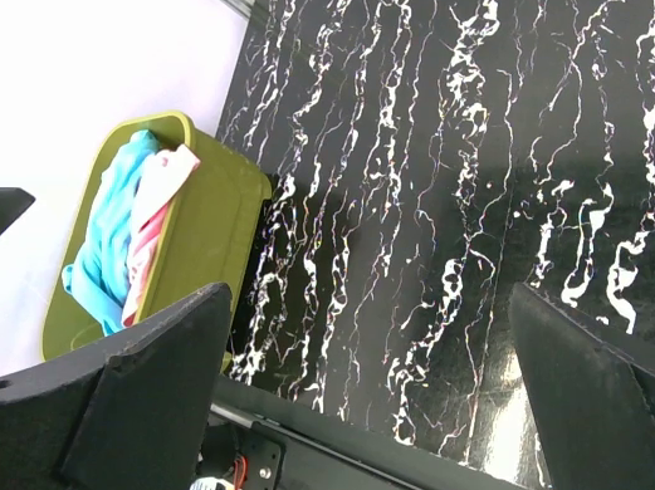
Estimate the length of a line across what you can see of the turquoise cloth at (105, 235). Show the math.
True size ~ 24.7 cm
Edge pixels: (89, 313), (124, 144)
Size in pixels = sqrt((124 - 89)**2 + (313 - 144)**2) = 173 px
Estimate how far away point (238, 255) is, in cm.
71.0
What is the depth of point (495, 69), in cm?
58.1
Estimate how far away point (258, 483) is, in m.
0.61
